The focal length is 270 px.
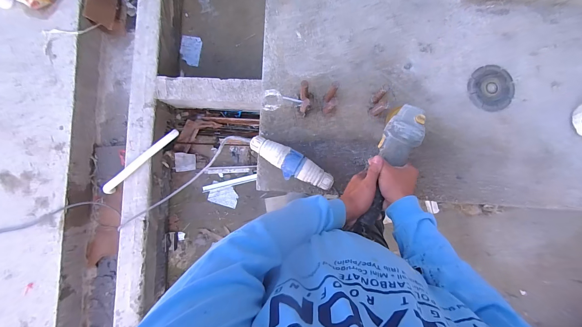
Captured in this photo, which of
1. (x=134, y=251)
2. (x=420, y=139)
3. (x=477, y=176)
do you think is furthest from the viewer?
(x=134, y=251)

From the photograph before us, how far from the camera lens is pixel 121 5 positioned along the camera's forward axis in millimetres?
1378

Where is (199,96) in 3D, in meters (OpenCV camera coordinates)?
(-0.403, -0.297, 1.172)

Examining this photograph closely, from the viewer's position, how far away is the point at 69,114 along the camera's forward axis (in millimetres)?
1235

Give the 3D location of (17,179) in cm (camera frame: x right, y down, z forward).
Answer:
(-126.4, 7.3, 123.2)

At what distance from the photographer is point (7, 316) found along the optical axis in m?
1.182

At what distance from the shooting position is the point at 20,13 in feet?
4.010

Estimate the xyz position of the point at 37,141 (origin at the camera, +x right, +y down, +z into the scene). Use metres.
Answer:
(-1.177, -0.102, 1.238)

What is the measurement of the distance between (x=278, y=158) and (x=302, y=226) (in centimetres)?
21.6

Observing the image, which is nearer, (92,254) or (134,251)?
(134,251)

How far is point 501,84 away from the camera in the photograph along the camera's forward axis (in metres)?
0.605

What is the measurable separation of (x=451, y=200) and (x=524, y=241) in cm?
107.8

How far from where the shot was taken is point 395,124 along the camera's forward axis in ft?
1.693

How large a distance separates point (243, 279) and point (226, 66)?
132.1 centimetres

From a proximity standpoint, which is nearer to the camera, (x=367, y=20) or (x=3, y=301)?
(x=367, y=20)

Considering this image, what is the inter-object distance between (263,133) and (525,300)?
5.025ft

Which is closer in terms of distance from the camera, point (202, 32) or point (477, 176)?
point (477, 176)

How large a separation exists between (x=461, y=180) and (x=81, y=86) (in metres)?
1.588

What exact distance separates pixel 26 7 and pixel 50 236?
1.053 meters

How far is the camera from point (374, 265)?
11.93 inches

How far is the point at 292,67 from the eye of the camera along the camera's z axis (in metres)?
0.627

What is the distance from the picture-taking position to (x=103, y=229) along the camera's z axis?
1393 mm

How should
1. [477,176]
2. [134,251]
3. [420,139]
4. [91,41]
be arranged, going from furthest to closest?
1. [91,41]
2. [134,251]
3. [477,176]
4. [420,139]
